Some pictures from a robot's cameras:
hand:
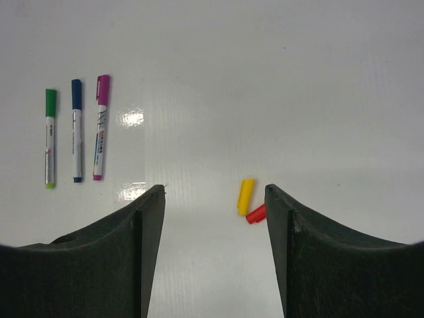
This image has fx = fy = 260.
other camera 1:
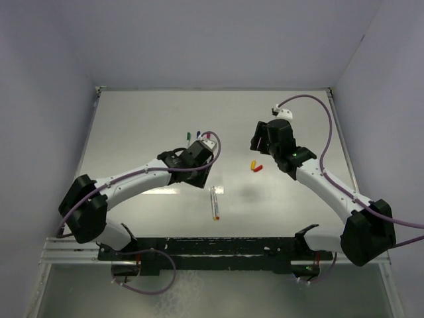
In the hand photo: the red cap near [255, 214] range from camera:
11.2 inches
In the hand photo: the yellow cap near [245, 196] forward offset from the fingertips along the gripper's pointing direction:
2.8 inches
